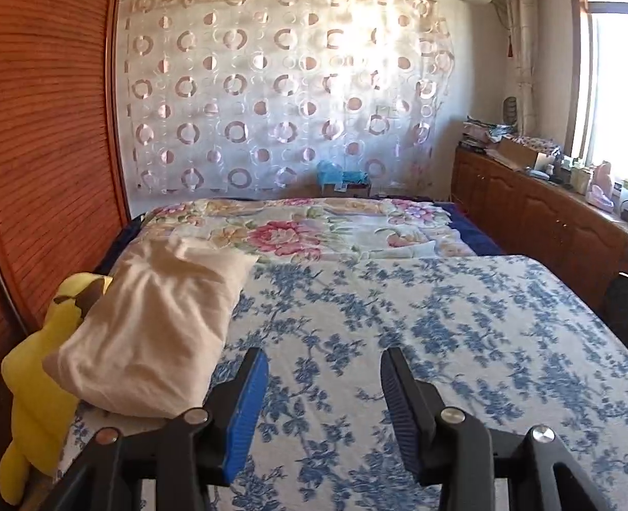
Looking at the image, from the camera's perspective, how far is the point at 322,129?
1971 millimetres

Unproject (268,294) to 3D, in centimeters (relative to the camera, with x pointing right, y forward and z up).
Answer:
(-5.7, 38.7, -4.8)

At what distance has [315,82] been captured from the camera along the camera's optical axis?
1808mm

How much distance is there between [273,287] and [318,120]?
1.798 metres

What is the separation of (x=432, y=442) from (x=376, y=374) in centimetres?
22.4

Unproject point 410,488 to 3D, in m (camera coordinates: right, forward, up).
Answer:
(0.069, 0.175, -0.168)

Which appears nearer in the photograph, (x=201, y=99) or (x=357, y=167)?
(x=201, y=99)

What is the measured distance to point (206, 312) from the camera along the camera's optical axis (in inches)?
11.82

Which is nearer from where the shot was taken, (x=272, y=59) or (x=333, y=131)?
(x=272, y=59)

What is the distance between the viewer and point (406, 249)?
3.486ft

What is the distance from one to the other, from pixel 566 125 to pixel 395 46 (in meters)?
1.234

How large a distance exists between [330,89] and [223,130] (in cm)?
73.7

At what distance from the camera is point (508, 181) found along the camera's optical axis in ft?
5.243

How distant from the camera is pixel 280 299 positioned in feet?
1.239

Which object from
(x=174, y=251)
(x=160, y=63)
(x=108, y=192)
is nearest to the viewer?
(x=174, y=251)

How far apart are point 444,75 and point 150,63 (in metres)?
1.978

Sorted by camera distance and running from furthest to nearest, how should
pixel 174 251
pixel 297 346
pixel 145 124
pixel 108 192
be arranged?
pixel 145 124 > pixel 108 192 > pixel 174 251 > pixel 297 346

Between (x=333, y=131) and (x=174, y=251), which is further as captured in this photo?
(x=333, y=131)

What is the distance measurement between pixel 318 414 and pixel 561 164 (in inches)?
79.63

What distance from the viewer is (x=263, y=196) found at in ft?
6.951

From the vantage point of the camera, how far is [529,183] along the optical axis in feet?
4.661

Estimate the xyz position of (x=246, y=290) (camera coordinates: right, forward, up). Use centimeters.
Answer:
(-8.6, 39.1, -4.3)

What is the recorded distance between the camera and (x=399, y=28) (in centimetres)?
164.5
